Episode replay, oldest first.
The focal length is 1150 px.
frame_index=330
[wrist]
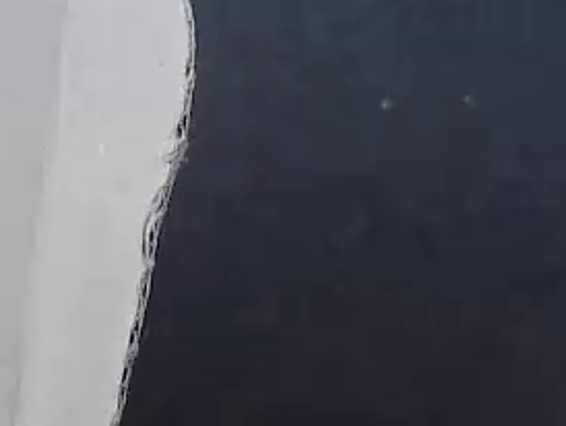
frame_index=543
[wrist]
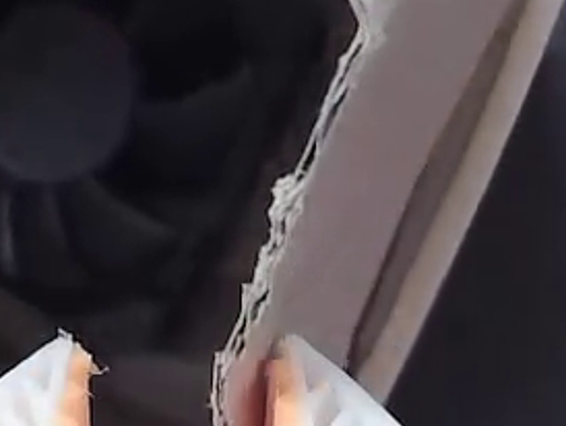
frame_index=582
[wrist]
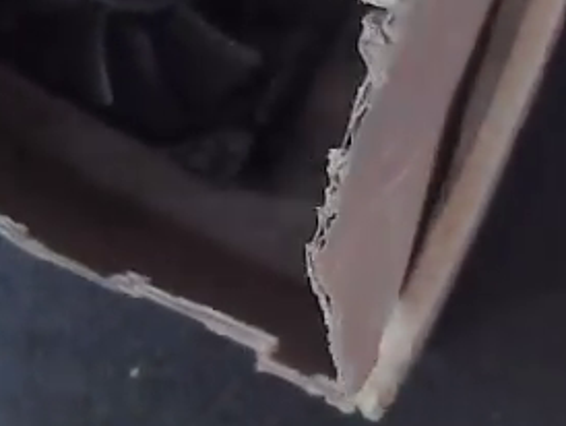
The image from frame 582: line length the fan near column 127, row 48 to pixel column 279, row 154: 1.8in
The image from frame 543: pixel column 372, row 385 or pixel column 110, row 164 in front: pixel column 372, row 385
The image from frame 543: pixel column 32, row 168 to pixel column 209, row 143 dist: 1.6in
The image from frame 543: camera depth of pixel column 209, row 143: 10.1in
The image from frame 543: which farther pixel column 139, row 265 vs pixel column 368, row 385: pixel column 139, row 265
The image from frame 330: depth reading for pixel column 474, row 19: 12.6in
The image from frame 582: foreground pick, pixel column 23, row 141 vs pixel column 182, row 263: pixel column 182, row 263
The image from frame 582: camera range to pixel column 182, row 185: 11.0in
